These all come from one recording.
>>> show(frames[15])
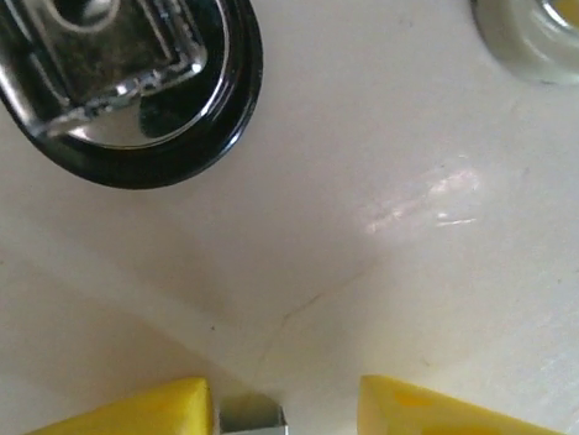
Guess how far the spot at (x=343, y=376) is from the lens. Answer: approximately 97 mm
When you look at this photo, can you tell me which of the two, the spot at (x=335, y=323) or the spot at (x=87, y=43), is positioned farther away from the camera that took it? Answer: the spot at (x=335, y=323)
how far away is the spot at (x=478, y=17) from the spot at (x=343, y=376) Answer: approximately 70 mm
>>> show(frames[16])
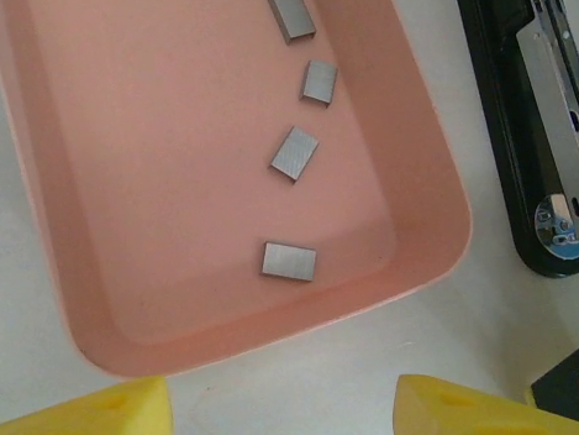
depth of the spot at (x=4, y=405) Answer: approximately 159 mm
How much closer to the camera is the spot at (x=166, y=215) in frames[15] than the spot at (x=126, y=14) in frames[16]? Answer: 114 mm
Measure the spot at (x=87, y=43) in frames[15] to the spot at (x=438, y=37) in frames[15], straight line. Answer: approximately 54 mm
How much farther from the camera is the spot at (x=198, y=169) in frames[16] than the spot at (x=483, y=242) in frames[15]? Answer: 94 mm
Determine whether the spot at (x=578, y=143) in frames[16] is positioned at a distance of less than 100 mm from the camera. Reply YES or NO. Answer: NO
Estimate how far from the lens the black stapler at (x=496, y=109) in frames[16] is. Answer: approximately 217 mm
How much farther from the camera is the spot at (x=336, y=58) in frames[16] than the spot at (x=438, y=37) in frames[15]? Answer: 128 mm
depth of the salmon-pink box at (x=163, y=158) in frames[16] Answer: approximately 186 mm
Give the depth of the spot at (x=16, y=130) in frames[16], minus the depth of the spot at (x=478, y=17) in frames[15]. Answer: 55 mm
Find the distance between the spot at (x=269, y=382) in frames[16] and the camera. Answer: approximately 179 mm
